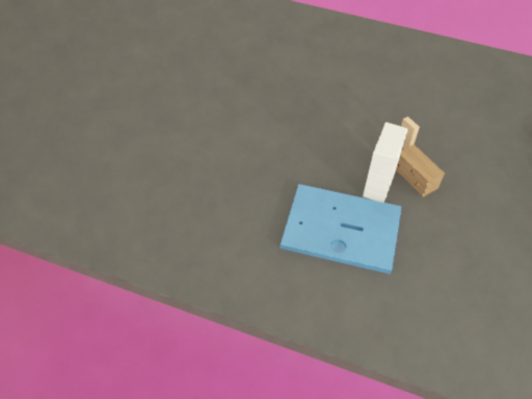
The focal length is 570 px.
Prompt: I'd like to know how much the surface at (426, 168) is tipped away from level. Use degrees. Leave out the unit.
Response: 0

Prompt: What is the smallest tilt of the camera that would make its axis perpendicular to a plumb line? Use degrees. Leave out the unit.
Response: 52

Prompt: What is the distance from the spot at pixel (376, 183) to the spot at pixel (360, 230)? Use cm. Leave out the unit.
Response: 8

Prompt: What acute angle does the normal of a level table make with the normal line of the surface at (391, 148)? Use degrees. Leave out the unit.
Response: 0

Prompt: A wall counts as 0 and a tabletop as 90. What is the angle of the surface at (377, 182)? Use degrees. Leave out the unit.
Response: 0

